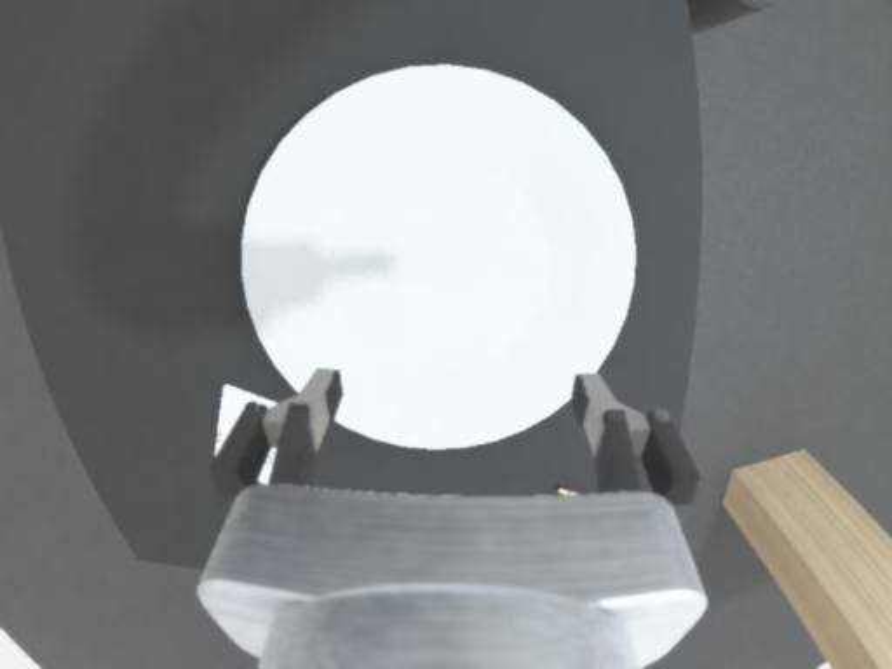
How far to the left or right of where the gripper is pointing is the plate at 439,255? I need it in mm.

Should be 13 mm left.

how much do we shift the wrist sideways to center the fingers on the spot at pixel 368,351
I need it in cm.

My estimate is 6 cm left.

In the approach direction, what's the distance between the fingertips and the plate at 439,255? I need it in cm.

15 cm.

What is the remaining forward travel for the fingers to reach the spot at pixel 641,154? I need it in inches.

About 7 in along the axis.

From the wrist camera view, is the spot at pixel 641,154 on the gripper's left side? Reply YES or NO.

NO

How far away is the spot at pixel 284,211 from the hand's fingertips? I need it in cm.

About 18 cm straight-line.

